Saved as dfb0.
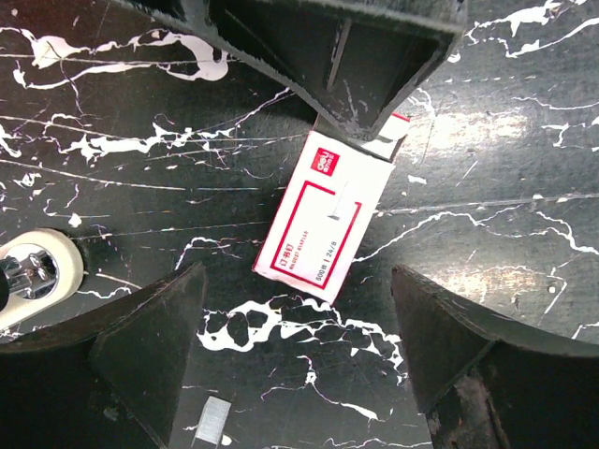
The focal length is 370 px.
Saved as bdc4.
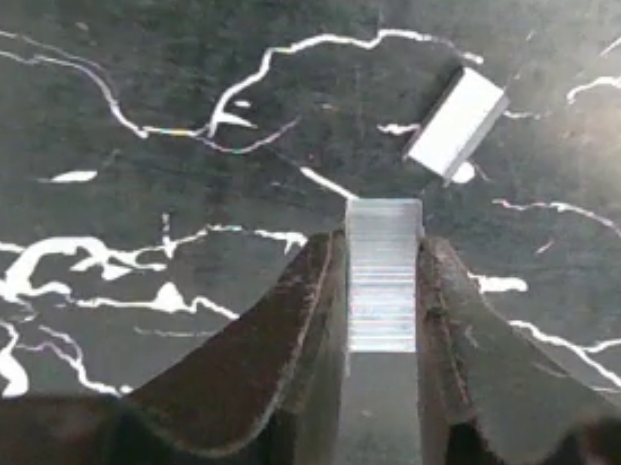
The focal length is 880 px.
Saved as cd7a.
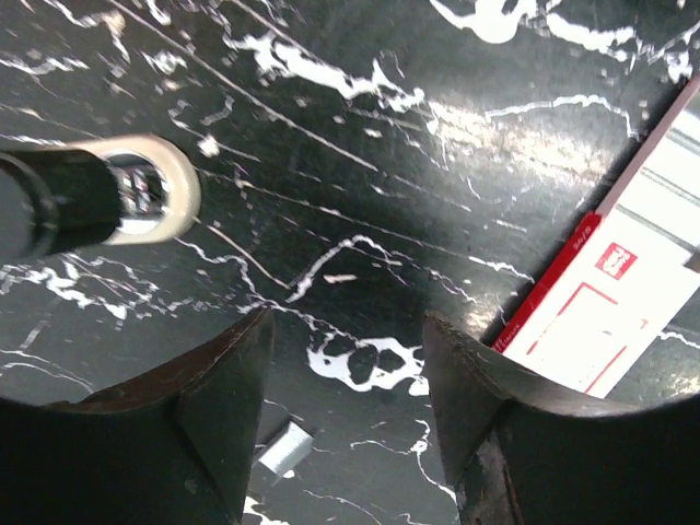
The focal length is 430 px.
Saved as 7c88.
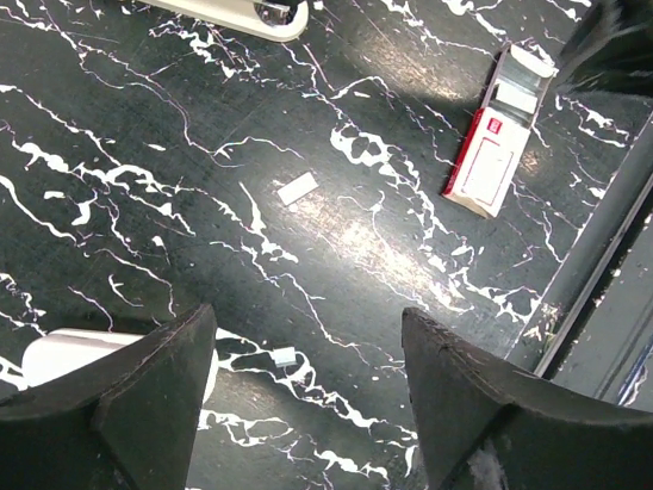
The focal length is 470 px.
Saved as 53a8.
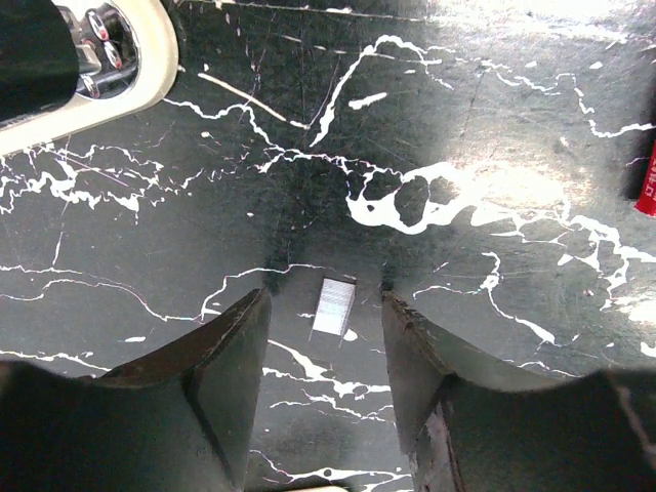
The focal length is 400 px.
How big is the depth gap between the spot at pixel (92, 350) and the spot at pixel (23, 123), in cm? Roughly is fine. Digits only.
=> 6
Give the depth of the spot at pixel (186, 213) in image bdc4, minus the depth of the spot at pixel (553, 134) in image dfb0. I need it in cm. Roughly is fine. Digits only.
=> 6
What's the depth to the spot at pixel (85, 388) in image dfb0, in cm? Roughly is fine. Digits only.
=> 7
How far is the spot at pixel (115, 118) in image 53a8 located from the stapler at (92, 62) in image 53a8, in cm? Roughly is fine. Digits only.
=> 3
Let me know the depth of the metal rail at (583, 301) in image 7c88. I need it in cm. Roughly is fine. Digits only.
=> 37
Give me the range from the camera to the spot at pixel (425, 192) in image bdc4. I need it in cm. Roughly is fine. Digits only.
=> 22
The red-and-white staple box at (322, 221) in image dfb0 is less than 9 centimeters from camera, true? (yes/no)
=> no
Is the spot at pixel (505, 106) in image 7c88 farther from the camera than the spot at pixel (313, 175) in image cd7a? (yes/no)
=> yes
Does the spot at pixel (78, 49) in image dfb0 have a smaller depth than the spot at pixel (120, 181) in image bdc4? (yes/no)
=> yes
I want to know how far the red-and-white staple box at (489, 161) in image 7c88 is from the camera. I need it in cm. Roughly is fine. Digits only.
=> 33
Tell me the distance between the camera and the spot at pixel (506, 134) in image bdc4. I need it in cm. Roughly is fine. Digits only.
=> 21
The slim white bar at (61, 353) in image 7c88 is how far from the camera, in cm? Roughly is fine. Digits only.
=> 25
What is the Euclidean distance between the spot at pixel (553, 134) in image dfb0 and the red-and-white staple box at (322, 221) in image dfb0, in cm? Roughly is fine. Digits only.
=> 11
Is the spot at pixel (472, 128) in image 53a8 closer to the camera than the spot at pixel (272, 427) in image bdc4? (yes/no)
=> no
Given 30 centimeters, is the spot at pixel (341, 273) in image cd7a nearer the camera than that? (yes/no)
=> yes
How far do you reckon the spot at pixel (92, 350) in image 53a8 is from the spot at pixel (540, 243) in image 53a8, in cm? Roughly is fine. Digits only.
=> 19
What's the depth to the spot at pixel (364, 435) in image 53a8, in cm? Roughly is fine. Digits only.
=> 19
